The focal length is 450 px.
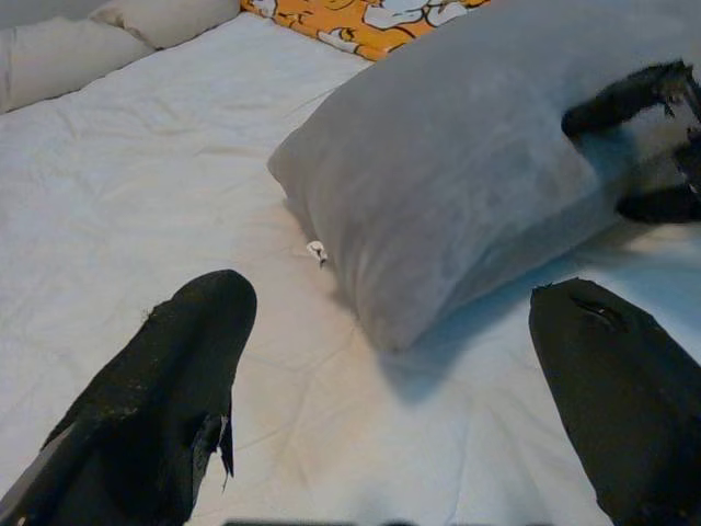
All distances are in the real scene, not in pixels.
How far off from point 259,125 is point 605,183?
493 millimetres

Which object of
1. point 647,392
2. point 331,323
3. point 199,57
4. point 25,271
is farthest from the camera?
point 199,57

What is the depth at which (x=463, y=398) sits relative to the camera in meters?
0.297

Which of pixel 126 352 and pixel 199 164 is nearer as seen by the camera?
pixel 126 352

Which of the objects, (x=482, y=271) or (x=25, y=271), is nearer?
(x=482, y=271)

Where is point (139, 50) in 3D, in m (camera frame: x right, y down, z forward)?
(-0.464, -0.459, 0.970)

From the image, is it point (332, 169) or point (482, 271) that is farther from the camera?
point (332, 169)

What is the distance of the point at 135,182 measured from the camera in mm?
599

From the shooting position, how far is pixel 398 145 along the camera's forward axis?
0.274 metres

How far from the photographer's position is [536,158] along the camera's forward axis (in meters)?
0.262

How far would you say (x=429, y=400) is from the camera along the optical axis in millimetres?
300

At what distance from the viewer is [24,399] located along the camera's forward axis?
1.224ft

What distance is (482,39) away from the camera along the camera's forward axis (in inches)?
12.59

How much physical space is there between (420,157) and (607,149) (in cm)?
11.1

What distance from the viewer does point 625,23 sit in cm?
31.3

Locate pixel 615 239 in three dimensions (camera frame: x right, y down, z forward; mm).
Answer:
(205, -20, 360)

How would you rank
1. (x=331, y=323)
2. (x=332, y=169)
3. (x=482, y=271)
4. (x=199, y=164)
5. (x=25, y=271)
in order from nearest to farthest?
(x=482, y=271)
(x=332, y=169)
(x=331, y=323)
(x=25, y=271)
(x=199, y=164)

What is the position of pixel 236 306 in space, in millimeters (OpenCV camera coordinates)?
(-24, 8, 91)

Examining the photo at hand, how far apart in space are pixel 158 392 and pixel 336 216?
0.241 m

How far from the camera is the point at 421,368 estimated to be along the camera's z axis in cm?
31.6

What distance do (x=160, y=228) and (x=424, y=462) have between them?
385mm

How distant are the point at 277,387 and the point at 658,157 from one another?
289mm

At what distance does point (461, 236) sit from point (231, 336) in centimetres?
17.9
